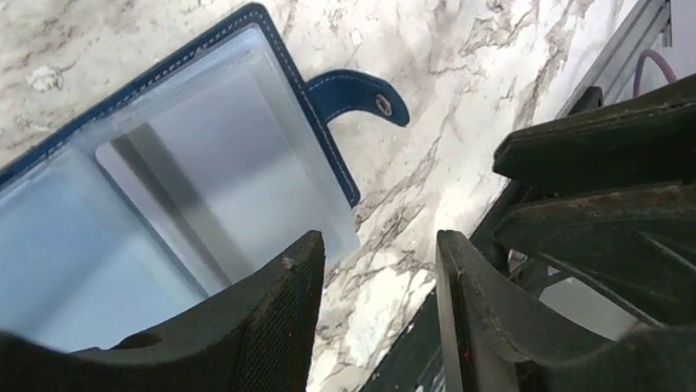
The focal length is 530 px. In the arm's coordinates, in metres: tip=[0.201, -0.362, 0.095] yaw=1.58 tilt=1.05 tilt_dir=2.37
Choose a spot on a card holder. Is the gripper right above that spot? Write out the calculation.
Card holder: at (170, 190)
Going straight down, the gripper lands at: (233, 201)
Gap right in the picture ≈ -0.022 m
Gap up in the picture ≈ 0.007 m
Picture right, in the arm's axes = (cos(yaw), sin(yaw)) = (cos(1.58), sin(1.58)) = (-0.009, 1.000)
Picture up, in the arm's axes = (-sin(yaw), cos(yaw)) = (-1.000, -0.009)
Move = gap right × picture right + gap up × picture up = -0.022 × (-0.009, 1.000) + 0.007 × (-1.000, -0.009) = (-0.007, -0.022) m
Goal = tip + move = (0.201, -0.362) + (-0.007, -0.022) = (0.194, -0.384) m
Distance to move = √((-0.007)² + (-0.022)²) = 0.023 m
Lined up (within 0.02 m)? 0.023 ≥ 0.02, so no
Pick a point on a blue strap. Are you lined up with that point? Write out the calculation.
Blue strap: at (344, 91)
Going straight down, the gripper lands at: (233, 201)
Gap right in the picture ≈ 0.067 m
Gap up in the picture ≈ 0.036 m
Picture right, in the arm's axes = (cos(yaw), sin(yaw)) = (cos(1.58), sin(1.58)) = (-0.009, 1.000)
Picture up, in the arm's axes = (-sin(yaw), cos(yaw)) = (-1.000, -0.009)
Move = gap right × picture right + gap up × picture up = 0.067 × (-0.009, 1.000) + 0.036 × (-1.000, -0.009) = (-0.037, 0.067) m
Goal = tip + move = (0.201, -0.362) + (-0.037, 0.067) = (0.164, -0.295) m
Distance to move = √((-0.037)² + 0.067²) = 0.077 m
Lined up (within 0.02 m)? 0.077 ≥ 0.02, so no
